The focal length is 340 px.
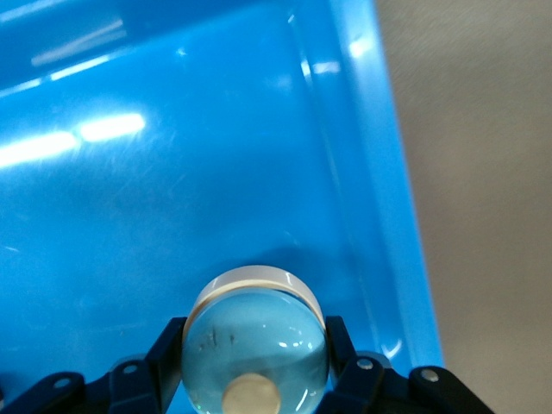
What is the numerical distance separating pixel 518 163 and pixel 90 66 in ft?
0.652

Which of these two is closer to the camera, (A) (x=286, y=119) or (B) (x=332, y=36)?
(B) (x=332, y=36)

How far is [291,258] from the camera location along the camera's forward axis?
0.546ft

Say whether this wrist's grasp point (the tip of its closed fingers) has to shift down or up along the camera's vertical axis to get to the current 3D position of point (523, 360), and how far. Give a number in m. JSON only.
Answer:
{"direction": "down", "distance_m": 0.025}

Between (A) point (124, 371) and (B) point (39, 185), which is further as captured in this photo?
(B) point (39, 185)

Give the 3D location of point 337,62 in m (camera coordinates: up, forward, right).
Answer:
(0.055, 0.125, 0.022)

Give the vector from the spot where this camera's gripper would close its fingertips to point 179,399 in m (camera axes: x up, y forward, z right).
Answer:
(-0.051, 0.028, -0.046)

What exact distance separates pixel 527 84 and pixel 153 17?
16.1cm

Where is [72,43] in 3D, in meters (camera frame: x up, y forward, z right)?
(0.067, 0.134, -0.083)

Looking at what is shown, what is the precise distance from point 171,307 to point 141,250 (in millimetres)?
34

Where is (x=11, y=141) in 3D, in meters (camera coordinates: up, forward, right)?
(0.031, 0.154, -0.124)

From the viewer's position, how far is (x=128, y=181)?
0.519 feet

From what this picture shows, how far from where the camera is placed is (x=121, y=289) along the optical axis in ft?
0.570

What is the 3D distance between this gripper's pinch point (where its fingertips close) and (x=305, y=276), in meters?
0.036

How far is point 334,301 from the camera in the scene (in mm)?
172

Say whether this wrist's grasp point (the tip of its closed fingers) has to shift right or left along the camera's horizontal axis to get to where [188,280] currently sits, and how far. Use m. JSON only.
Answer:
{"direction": "left", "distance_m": 0.035}

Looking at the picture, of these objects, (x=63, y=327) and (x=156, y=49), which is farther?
(x=63, y=327)

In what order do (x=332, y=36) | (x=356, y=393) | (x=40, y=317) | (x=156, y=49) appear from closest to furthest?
(x=356, y=393) → (x=332, y=36) → (x=156, y=49) → (x=40, y=317)

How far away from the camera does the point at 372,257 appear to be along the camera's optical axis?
150mm

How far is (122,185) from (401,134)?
133 mm

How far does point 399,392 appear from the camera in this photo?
10.3 cm

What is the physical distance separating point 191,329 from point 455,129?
14.3cm

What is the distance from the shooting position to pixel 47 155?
15.6 centimetres

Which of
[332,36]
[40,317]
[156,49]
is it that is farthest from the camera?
[40,317]

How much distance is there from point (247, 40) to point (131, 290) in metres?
0.135

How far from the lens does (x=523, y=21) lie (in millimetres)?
139

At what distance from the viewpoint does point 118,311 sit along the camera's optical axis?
0.582 ft
